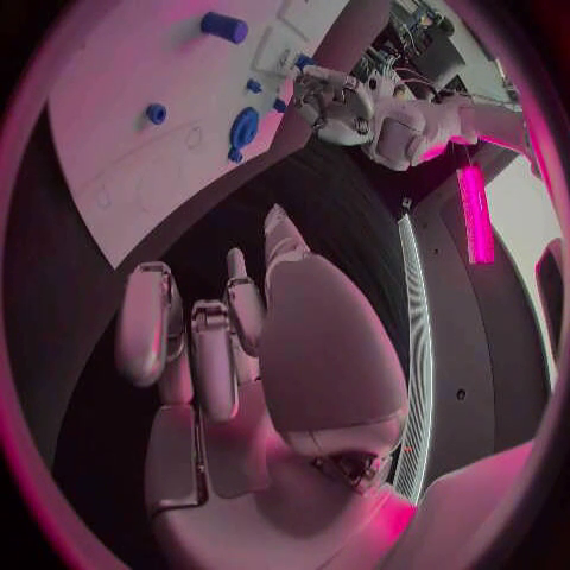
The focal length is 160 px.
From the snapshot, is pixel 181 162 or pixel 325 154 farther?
pixel 325 154

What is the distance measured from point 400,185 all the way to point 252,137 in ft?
9.650

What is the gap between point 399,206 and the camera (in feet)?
7.086

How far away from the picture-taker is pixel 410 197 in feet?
6.631

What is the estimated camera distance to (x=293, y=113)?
332 millimetres

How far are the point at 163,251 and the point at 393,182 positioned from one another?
9.996 ft

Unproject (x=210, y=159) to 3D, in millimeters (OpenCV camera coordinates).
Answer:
(-108, -155, 205)

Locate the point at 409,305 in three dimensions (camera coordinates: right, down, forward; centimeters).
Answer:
(132.6, 17.2, 132.9)

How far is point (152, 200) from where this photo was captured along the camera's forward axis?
14.7 centimetres

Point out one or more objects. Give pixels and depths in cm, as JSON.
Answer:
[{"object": "disc", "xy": [246, 127], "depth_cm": 20.1}]

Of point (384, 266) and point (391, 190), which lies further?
point (391, 190)

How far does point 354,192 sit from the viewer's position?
59.58 inches

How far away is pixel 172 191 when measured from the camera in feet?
0.571

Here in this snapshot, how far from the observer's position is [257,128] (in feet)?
0.717

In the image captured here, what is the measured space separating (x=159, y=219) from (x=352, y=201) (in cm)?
159.1

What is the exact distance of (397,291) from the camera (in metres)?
1.255

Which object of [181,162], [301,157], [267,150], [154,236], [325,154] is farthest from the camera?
[325,154]

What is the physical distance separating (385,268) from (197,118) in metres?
1.533
